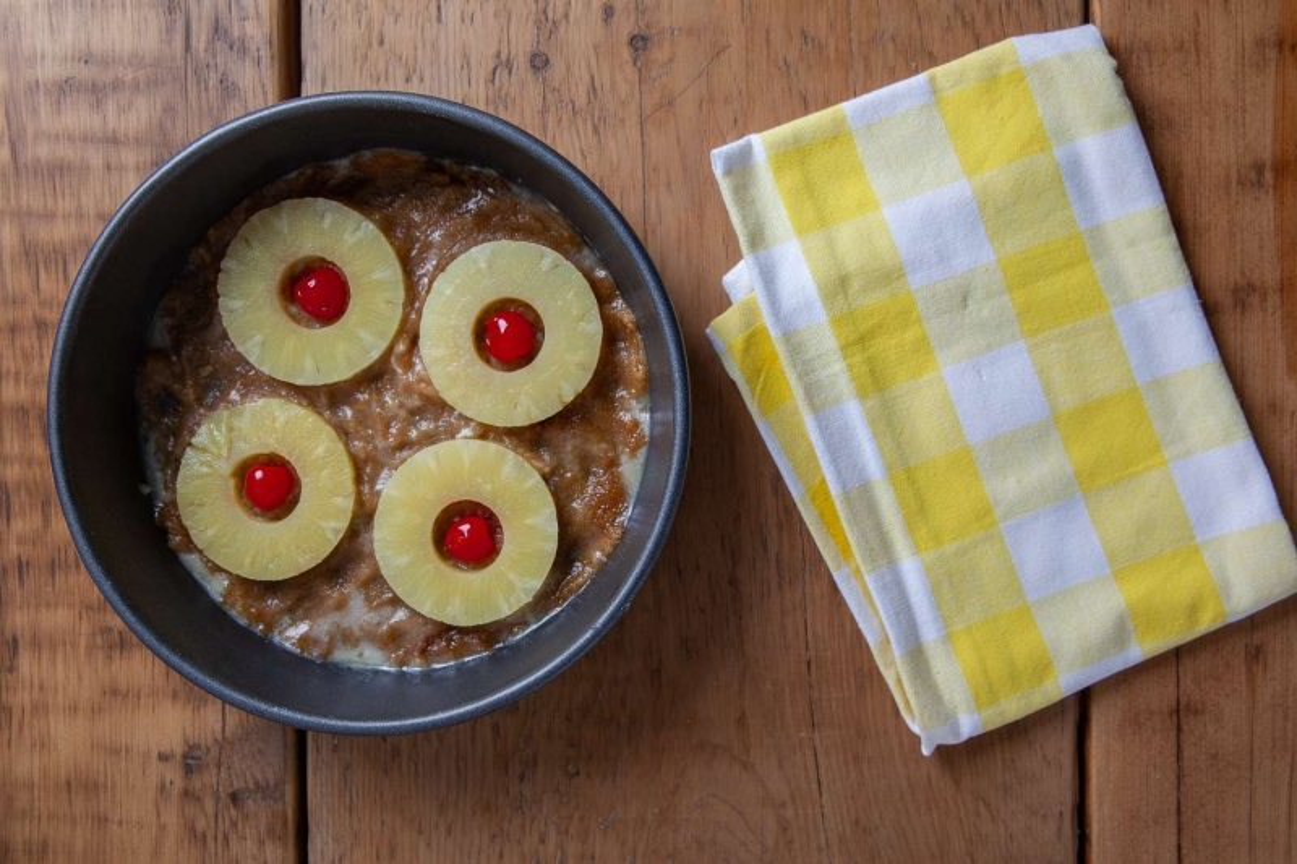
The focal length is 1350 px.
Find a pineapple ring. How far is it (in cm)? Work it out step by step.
Pixel: (266, 302)
Edge pixels: (245, 224), (376, 359)
Size in pixels = sqrt((376 - 245)^2 + (359 - 224)^2) = 188 px
Physical size ≈ 7.8 cm
Distance = focal length * physical size / size in pixels = 1350 * 7.8 / 188 = 56.0 cm
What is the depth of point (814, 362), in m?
0.577
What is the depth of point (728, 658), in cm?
59.7
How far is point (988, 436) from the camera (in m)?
0.582
